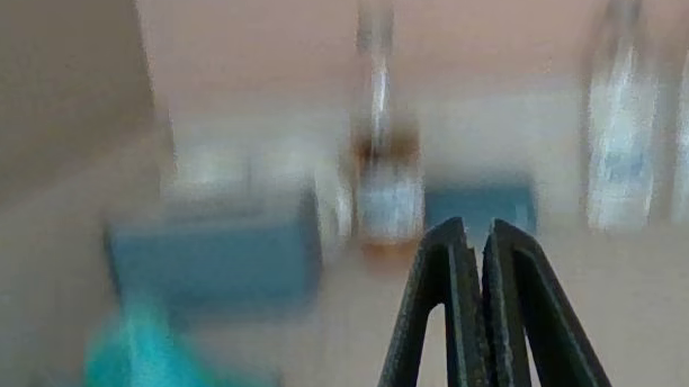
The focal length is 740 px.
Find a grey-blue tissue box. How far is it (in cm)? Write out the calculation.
Pixel: (220, 254)
Edge pixels: (210, 199), (218, 314)
Size in pixels = √((218 - 210)² + (314 - 199)²) = 115 px
Real size ≈ 10.0 cm
Depth = focal length · real size / size in pixels = 740 · 10.0 / 115 = 64.3 cm
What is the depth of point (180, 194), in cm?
69.9
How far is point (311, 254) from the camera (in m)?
0.64
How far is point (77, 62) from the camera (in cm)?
60.1
